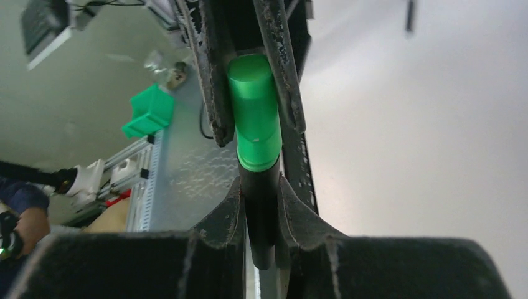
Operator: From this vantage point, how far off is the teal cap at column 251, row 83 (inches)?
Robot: 3.5 in.
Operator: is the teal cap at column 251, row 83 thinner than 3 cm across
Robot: Yes.
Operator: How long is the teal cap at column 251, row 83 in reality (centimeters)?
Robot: 4.3 cm.
